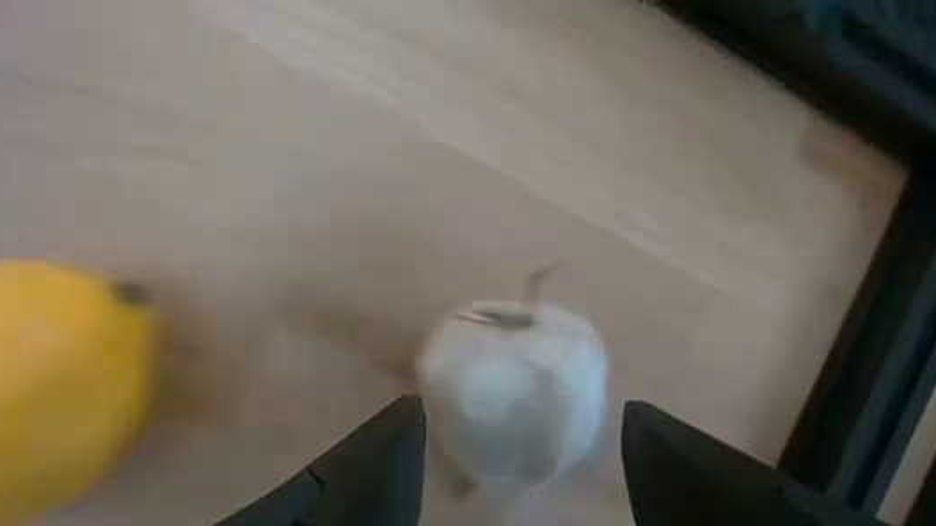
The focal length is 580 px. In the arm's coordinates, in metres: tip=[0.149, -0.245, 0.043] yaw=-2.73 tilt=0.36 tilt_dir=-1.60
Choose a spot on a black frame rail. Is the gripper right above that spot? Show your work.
Black frame rail: pixel (899, 338)
Where the gripper would land: (520, 411)
Error right in the image: about 0.114 m
Error up in the image: about 0.014 m
Image right, in the arm's axes = (cos(yaw), sin(yaw)) = (cos(-2.73), sin(-2.73)) = (-0.916, -0.400)
Image up, in the arm's axes = (-sin(yaw), cos(yaw)) = (0.400, -0.916)
Move = error right * image right + error up * image up = 0.114 * (-0.916, -0.400) + 0.014 * (0.400, -0.916) = (-0.099, -0.058) m
Goal = tip + move = (0.149, -0.245) + (-0.099, -0.058) = (0.050, -0.303) m
Length of the move = sqrt((-0.099)^2 + (-0.058)^2) = 0.115 m
Lined up (within 0.02 m)? 0.115 >= 0.02, so no
